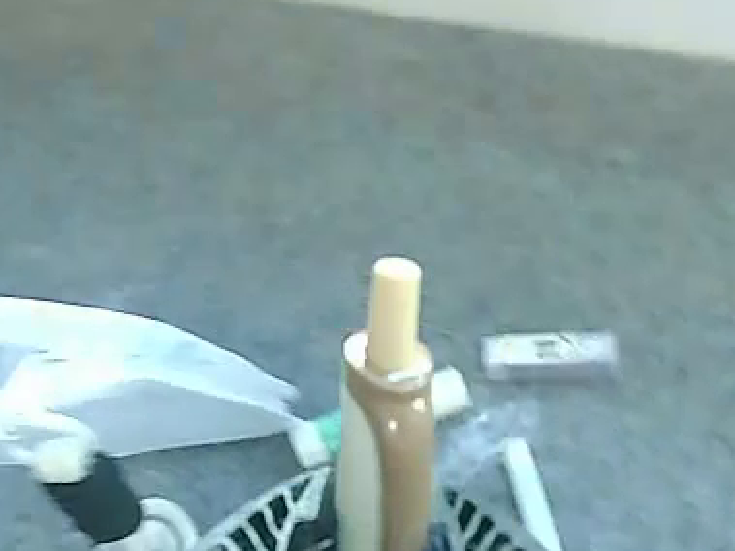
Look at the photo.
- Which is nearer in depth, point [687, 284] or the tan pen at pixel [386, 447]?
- The tan pen at pixel [386, 447]
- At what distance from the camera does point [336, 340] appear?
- ~42.9cm
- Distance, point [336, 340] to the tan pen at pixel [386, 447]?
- ~32.1cm
